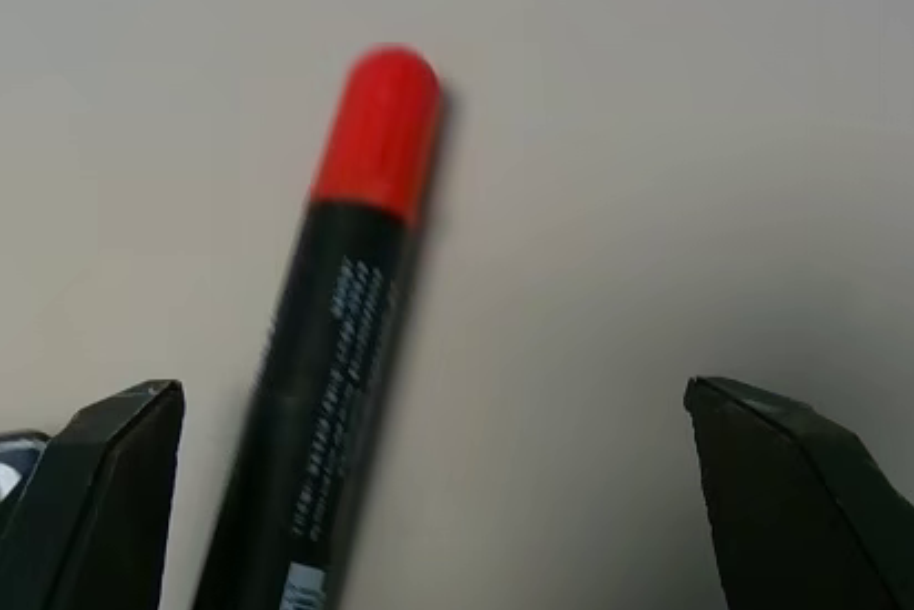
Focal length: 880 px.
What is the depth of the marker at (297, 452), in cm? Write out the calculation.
True size ≈ 1.7 cm
Opposite edges: (242, 436), (350, 467)
Size in the image = √((350 - 242)² + (467 - 436)²) = 112 px
Distance from the camera = focal length × true size / size in the image = 880 × 1.7 / 112 = 13.4 cm
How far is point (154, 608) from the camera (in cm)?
10.7
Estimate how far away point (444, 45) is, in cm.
16.1
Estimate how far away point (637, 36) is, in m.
0.157
